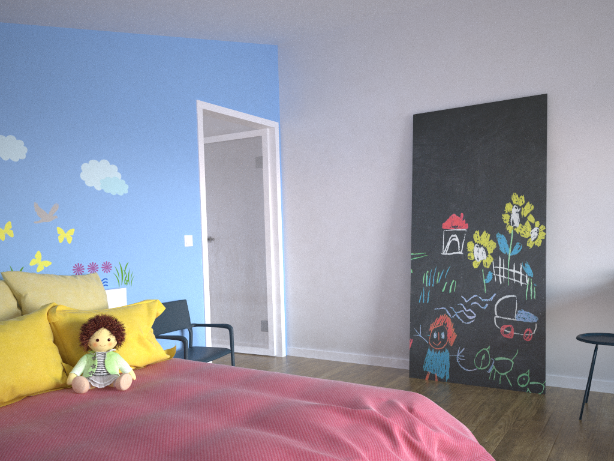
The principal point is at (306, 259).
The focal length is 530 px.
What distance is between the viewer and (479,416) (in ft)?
10.3

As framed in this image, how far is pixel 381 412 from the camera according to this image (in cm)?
196

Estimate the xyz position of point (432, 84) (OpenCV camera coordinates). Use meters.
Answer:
(0.96, -1.34, 4.05)

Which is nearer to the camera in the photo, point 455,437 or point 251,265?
point 455,437

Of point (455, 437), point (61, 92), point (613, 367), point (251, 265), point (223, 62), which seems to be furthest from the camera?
point (251, 265)

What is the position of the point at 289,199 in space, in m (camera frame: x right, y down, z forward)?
(-0.16, -0.55, 4.82)

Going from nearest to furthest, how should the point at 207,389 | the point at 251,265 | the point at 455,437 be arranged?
the point at 455,437 → the point at 207,389 → the point at 251,265

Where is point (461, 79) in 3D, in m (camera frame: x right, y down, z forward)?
(1.14, -1.33, 3.93)

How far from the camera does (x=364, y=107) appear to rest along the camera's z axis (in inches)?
172

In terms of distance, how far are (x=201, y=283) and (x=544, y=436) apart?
2.48 metres

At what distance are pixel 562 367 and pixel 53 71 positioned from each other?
373 centimetres

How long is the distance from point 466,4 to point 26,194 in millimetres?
3245

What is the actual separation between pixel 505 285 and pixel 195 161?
7.85ft

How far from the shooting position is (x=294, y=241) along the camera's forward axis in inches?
190

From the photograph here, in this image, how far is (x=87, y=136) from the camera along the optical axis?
317 cm

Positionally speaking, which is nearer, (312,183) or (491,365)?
(491,365)

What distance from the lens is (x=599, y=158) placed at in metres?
3.48

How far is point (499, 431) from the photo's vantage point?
2894mm

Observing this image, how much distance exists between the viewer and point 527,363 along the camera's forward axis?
359cm

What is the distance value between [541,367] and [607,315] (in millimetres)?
546

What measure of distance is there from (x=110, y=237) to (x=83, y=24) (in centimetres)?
124

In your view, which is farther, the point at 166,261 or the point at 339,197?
the point at 339,197

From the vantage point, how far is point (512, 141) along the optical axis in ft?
12.2
